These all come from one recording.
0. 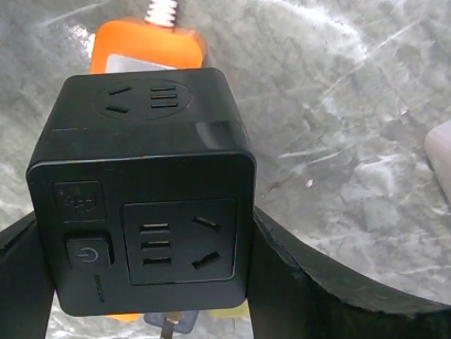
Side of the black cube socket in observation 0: left.
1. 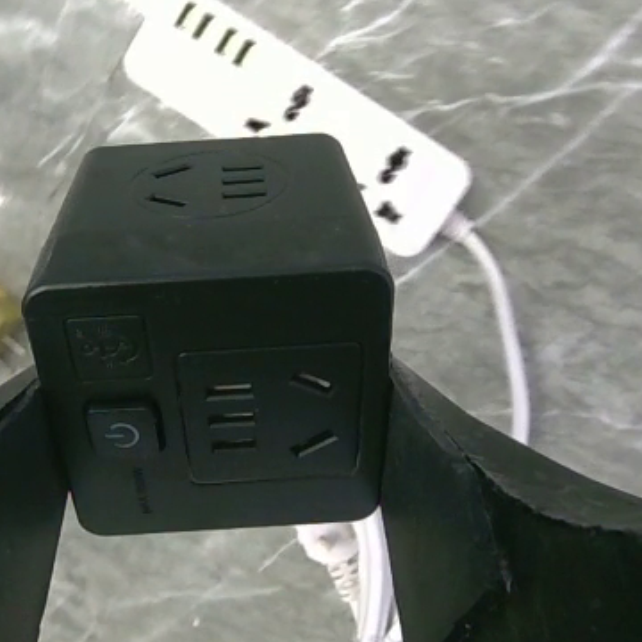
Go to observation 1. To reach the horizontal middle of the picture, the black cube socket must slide right.
